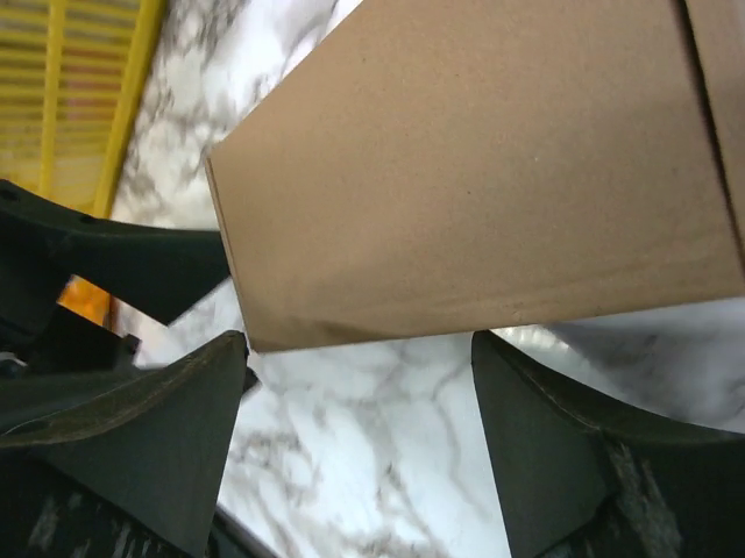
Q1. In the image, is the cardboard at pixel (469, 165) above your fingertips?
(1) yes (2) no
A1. 1

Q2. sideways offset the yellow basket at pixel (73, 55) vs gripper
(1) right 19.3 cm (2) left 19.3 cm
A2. 2

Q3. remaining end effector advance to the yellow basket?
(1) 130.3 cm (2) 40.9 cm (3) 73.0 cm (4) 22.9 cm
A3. 4

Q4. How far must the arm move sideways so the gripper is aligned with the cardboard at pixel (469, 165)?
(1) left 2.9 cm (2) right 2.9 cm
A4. 2

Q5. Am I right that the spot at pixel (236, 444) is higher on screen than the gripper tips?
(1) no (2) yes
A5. 1

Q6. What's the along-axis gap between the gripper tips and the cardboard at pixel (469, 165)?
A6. 1.2 cm

